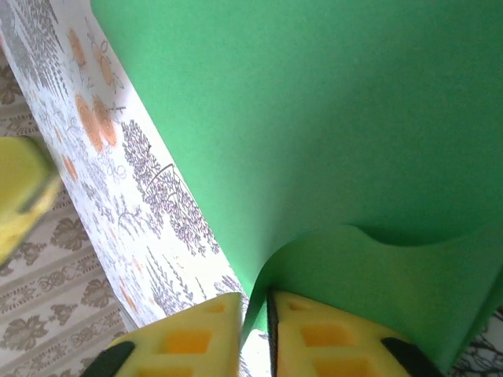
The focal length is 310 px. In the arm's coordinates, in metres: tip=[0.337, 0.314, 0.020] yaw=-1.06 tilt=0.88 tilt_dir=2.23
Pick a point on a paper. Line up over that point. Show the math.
Paper: at (314, 118)
Where the gripper would land: (257, 305)
Gap right in the image ≈ 0.010 m
Gap up in the image ≈ 0.060 m
Image right, in the arm's axes = (cos(yaw), sin(yaw)) = (cos(-1.06), sin(-1.06)) = (0.489, -0.872)
Image up, in the arm's axes = (-sin(yaw), cos(yaw)) = (0.872, 0.489)
Move = gap right × image right + gap up × image up = 0.010 × (0.489, -0.872) + 0.060 × (0.872, 0.489) = (0.057, 0.021) m
Goal = tip + move = (0.337, 0.314) + (0.057, 0.021) = (0.394, 0.335) m
Distance to move = √(0.057² + 0.021²) = 0.061 m
Lined up before the move (within 0.02 m)? 0.061 ≥ 0.02, so no
